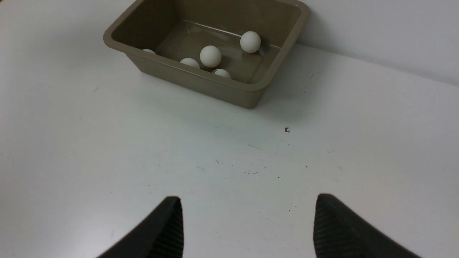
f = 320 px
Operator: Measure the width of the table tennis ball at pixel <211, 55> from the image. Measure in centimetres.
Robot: around 3.9 cm
